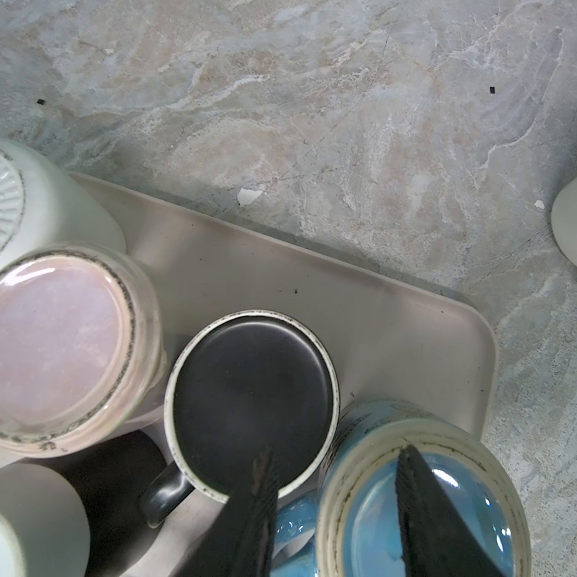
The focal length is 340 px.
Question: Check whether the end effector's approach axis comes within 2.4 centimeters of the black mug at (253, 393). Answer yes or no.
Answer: no

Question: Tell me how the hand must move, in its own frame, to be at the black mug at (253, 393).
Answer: left: 3.8 centimeters; down: 3.0 centimeters; forward: 5.6 centimeters

